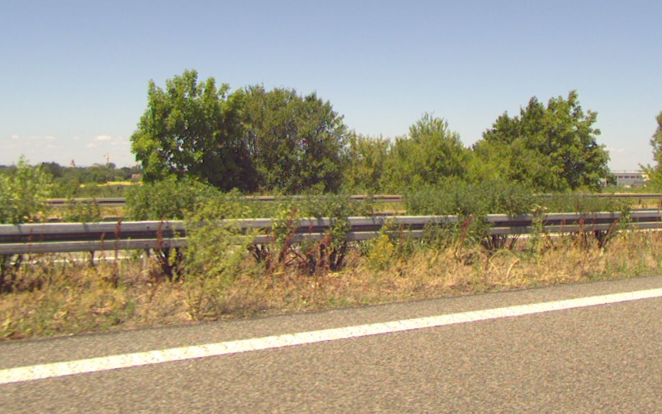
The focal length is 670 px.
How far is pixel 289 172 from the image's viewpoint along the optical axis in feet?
114

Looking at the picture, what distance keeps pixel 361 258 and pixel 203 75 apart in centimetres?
2565

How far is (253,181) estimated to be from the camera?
34.1 m

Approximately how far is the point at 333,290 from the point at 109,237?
2490 millimetres

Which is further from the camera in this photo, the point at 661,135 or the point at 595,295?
the point at 661,135

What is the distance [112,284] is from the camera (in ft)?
22.5

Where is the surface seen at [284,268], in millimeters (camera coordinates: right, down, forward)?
(-541, 676, 7892)

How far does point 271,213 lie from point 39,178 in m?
2.66

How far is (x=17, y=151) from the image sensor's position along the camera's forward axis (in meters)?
7.63

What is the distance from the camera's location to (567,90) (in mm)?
47581

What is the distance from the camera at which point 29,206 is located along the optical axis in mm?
7150

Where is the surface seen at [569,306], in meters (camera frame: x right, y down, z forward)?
(2.45, 0.97, 7.05)

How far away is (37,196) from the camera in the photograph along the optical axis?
7.05 metres

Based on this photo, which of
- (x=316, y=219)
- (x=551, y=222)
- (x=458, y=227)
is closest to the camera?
(x=316, y=219)

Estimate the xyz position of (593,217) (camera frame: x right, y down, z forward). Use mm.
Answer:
(4419, 155, 11432)

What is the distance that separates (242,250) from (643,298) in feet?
16.7

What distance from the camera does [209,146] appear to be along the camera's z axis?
32565 millimetres

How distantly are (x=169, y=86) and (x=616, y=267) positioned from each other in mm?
25237

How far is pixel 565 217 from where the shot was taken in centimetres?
1116

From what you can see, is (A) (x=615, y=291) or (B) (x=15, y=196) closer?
(B) (x=15, y=196)

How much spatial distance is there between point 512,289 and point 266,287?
2784mm

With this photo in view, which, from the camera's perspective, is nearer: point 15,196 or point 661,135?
point 15,196

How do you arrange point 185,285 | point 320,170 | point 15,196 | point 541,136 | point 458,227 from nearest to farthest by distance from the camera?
point 185,285, point 15,196, point 458,227, point 320,170, point 541,136
